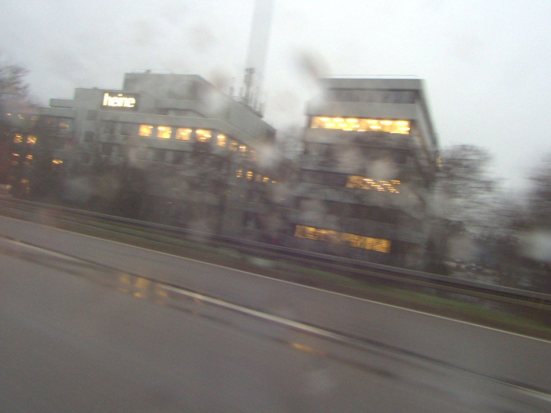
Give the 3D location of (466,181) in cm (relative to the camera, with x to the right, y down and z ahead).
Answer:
(1204, -148, 2556)

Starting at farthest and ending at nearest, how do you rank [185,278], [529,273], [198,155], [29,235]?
1. [198,155]
2. [29,235]
3. [529,273]
4. [185,278]

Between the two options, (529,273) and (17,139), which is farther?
(17,139)

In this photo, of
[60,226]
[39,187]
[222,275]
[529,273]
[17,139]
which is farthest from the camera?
[39,187]

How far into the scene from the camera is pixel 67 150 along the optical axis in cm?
5395

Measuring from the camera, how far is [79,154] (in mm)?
51265

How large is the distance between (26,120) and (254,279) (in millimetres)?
24128

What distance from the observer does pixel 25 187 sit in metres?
50.3

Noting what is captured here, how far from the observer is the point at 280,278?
10.5 m

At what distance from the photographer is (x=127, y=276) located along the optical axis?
26.9 feet

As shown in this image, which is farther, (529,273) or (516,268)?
(516,268)

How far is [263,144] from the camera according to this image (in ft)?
114

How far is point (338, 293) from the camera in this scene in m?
9.36

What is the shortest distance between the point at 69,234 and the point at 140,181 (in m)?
29.5

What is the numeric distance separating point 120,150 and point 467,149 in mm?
43135

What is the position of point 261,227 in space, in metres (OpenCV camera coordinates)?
(-1.25, 1.74, 35.68)

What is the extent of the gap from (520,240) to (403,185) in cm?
505

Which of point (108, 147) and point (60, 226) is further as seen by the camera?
point (108, 147)

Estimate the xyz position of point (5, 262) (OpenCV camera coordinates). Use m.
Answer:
(-4.97, 1.00, 7.63)

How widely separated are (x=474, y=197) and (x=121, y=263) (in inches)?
950

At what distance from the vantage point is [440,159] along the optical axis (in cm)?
2813

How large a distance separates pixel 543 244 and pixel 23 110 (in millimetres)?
30202

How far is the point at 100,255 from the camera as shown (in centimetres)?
1037
